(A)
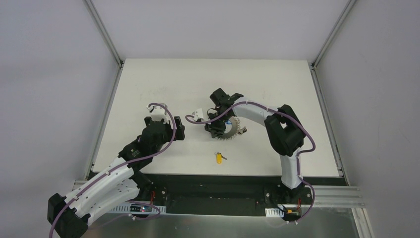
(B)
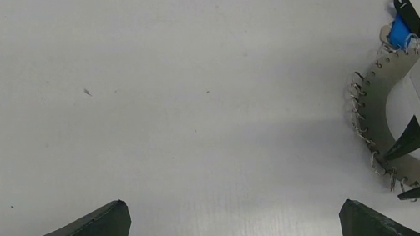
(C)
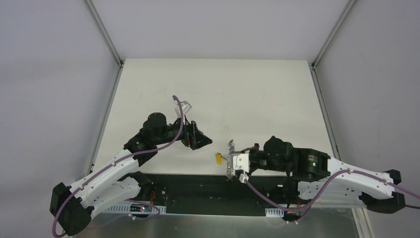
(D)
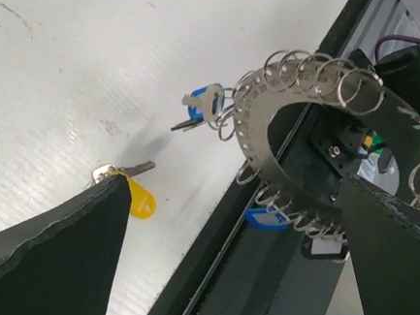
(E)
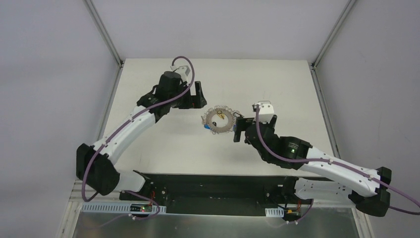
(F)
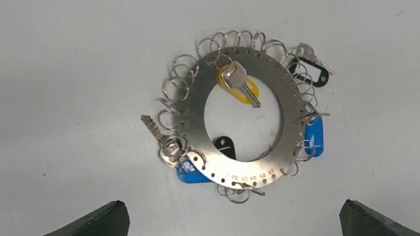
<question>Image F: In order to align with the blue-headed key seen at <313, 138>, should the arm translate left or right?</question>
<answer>Compared with the jaws, the blue-headed key seen at <313, 138> is off to the right.</answer>
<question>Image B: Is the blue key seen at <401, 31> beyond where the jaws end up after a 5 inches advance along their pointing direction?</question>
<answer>Yes</answer>
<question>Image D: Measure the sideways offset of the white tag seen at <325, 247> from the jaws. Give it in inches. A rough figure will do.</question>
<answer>The lateral shift required before the jaws line up with the white tag seen at <325, 247> is 2 inches right.</answer>
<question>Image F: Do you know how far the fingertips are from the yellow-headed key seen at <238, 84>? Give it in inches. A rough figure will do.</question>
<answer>Measured from the fingertips, the yellow-headed key seen at <238, 84> is 9 inches away.</answer>
